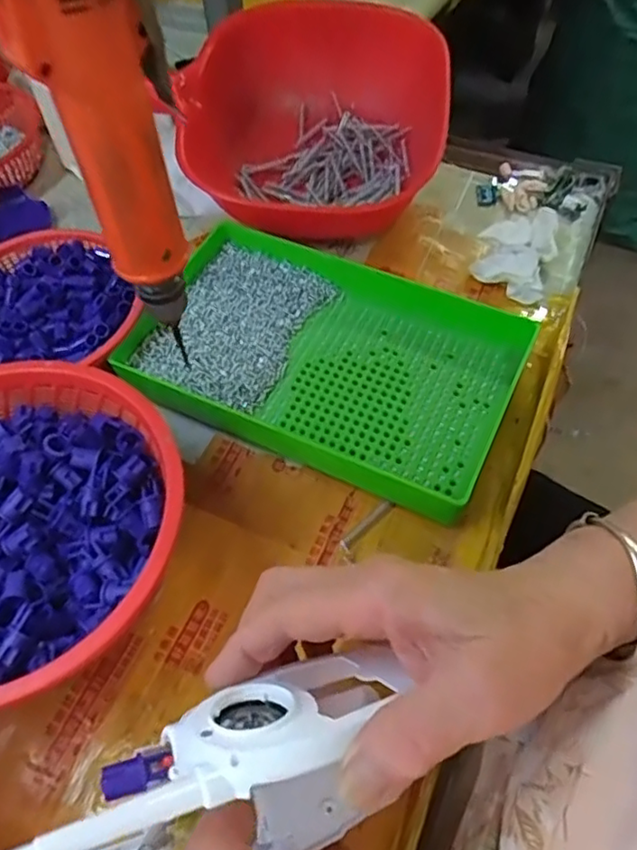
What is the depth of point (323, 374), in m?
0.404
